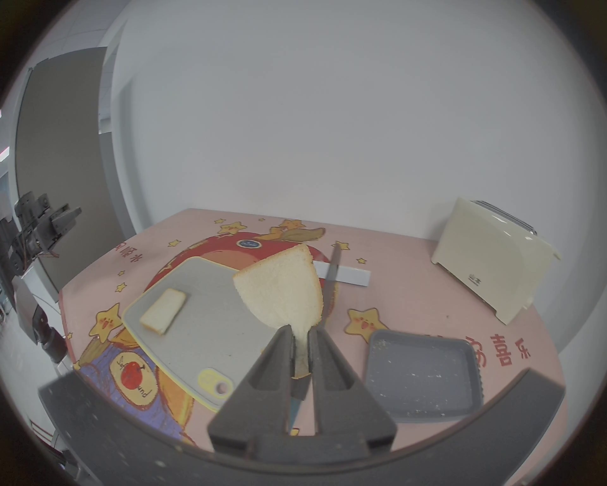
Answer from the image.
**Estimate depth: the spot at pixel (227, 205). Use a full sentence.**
The range from the camera to the spot at pixel (227, 205) is 467 millimetres.

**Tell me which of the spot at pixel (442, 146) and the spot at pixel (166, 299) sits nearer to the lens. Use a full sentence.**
From the camera's viewpoint, the closer of the spot at pixel (442, 146) and the spot at pixel (166, 299) is the spot at pixel (166, 299).

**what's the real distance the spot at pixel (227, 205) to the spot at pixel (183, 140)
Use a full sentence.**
As the crow flies, the spot at pixel (227, 205) to the spot at pixel (183, 140) is 235 millimetres.

